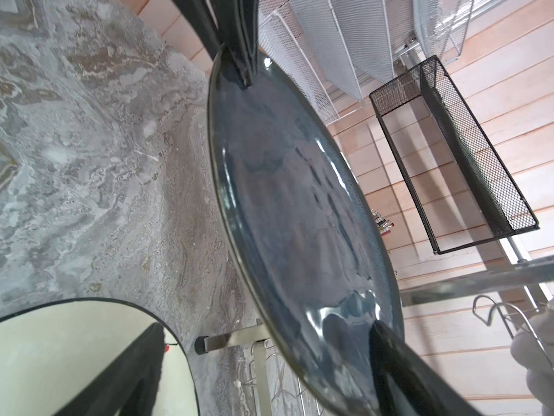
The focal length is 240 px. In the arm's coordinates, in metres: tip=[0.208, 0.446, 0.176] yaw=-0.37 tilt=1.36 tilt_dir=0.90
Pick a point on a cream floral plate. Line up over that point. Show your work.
Cream floral plate: at (52, 358)
Where the gripper would land: (263, 334)
Gap right in the picture ~ -0.020 m
Gap up in the picture ~ 0.006 m, after correcting for the viewing angle (in raw pixels, the point is below the landing spot)
Picture right, in the arm's axes = (cos(yaw), sin(yaw)) = (cos(-0.37), sin(-0.37)) = (0.932, -0.362)
Picture up, in the arm's axes = (-sin(yaw), cos(yaw)) = (0.362, 0.932)
Move = gap right * picture right + gap up * picture up = -0.020 * (0.932, -0.362) + 0.006 * (0.362, 0.932) = (-0.016, 0.013) m
New position = tip + move = (0.208, 0.446) + (-0.016, 0.013) = (0.192, 0.459) m
Distance to move = sqrt((-0.016)**2 + 0.013**2) = 0.021 m
Lined up before moving (within 0.02 m)? 0.021 >= 0.02, so no
